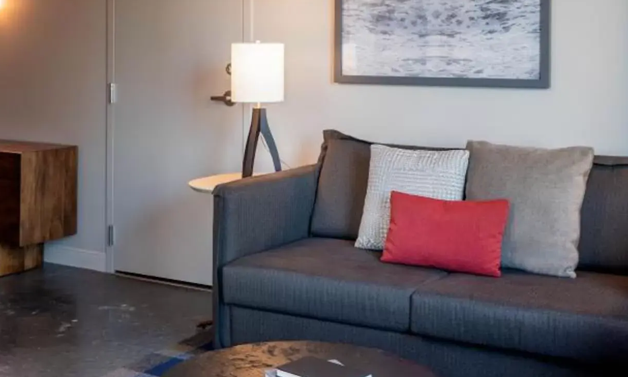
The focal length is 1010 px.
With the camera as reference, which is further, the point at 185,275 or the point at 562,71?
the point at 185,275

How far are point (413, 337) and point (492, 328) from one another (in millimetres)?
315

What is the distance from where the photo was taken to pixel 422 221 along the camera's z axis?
380 centimetres

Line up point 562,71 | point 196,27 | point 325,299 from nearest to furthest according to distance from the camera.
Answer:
point 325,299, point 562,71, point 196,27

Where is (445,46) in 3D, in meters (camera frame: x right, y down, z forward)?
(0.57, -0.62, 4.52)

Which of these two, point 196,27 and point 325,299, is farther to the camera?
point 196,27

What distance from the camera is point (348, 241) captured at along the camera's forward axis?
14.0 ft

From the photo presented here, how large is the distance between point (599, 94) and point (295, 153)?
1.48 meters

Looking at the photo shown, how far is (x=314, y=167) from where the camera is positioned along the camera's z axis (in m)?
4.49

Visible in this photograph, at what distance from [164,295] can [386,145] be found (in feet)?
5.11

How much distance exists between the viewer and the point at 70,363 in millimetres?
3989

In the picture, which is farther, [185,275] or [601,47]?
[185,275]

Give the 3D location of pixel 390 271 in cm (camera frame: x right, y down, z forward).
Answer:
(28, 30, 371)

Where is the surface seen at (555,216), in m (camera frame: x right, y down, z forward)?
(0.88, 0.10, 3.75)

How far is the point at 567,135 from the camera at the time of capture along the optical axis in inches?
169

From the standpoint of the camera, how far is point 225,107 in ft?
17.0

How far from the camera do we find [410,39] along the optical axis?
4606 mm

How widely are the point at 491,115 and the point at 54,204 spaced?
2.52m

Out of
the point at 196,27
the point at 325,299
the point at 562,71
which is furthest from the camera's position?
the point at 196,27

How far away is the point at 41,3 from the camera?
228 inches

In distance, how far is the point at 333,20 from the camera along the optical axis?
4814 millimetres

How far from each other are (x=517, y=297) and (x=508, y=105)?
1.29 metres

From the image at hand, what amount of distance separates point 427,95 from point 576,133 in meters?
0.69
